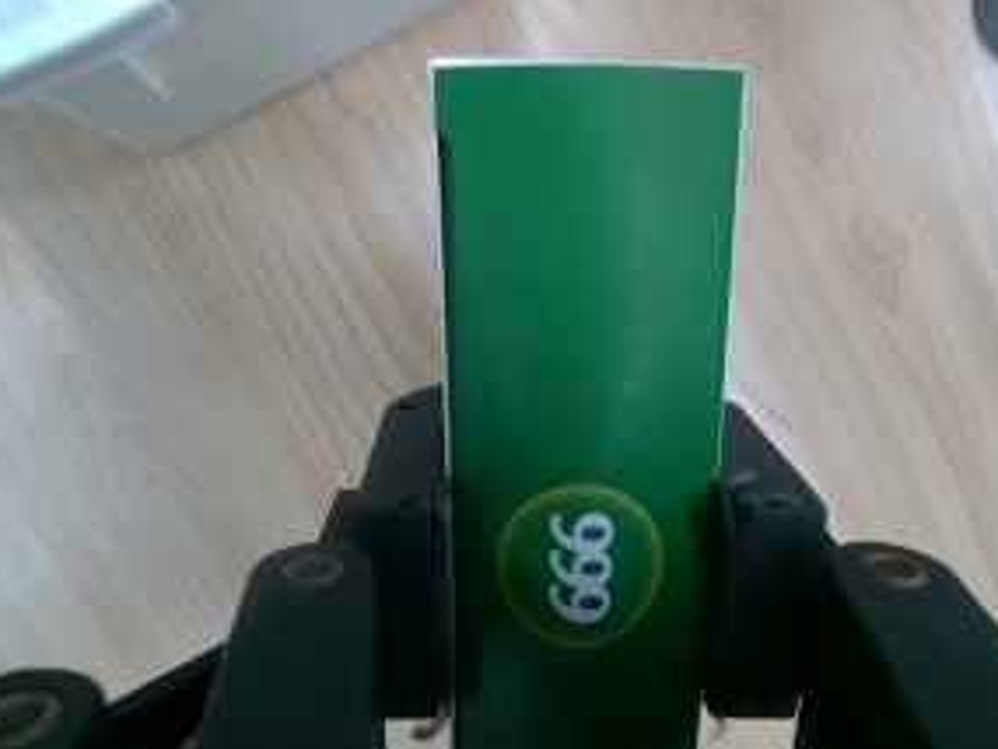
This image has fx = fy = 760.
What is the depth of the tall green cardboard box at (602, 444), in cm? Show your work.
Physical size ≈ 2.8 cm
Opposite edges: (449, 444), (719, 444)
Size in the image = 719 − 449 = 270 px
Depth = focal length × physical size / size in the image = 760 × 2.8 / 270 = 7.9 cm
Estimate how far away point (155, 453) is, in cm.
27.7
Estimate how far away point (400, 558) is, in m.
0.077
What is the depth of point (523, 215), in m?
0.075
